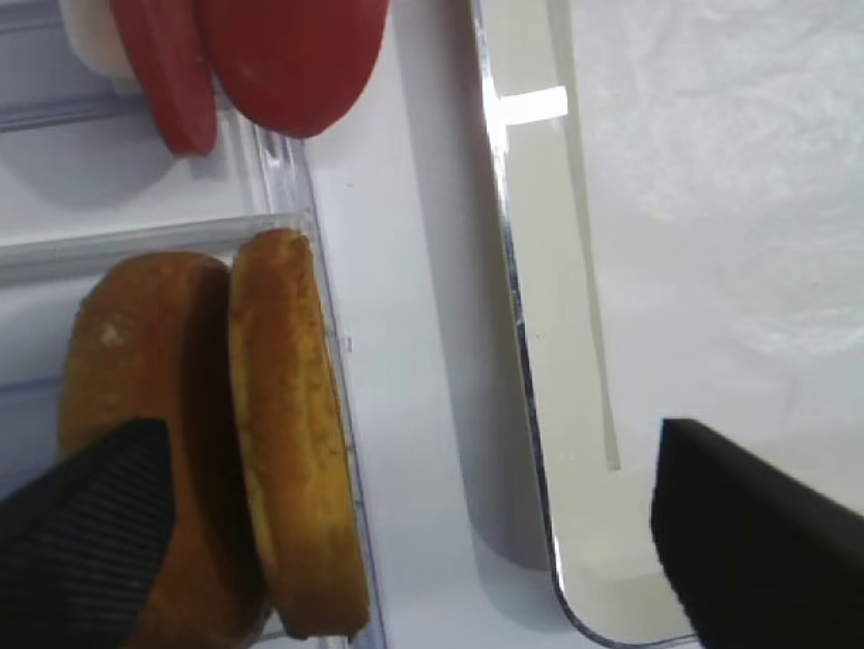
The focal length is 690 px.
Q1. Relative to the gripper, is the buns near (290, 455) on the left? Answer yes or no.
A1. Yes.

